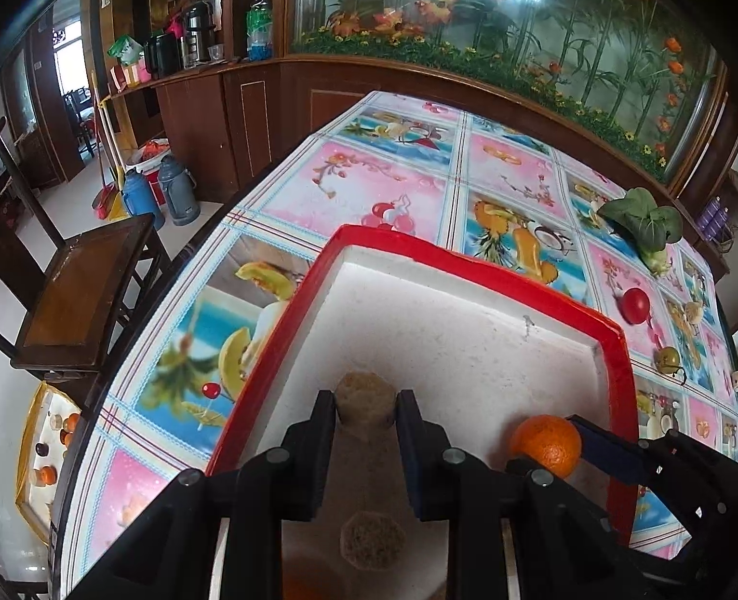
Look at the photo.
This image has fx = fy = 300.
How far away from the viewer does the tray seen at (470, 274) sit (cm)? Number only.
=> 16.0
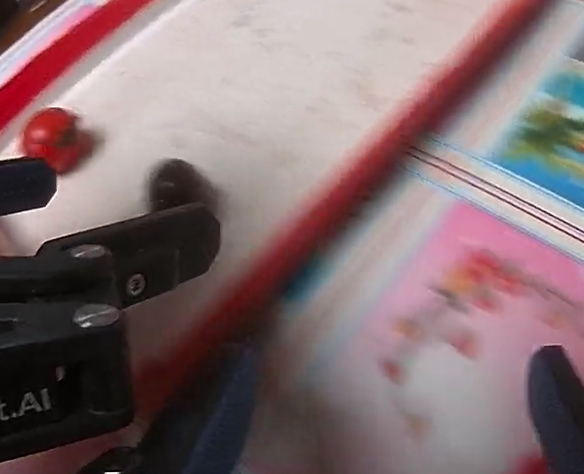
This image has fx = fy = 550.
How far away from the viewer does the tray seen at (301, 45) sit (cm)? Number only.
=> 26.1
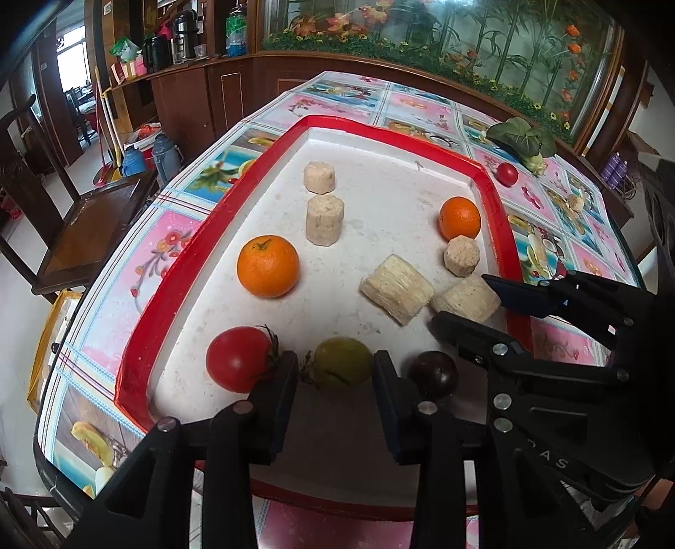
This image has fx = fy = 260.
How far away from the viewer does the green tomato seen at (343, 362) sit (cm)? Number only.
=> 10.4
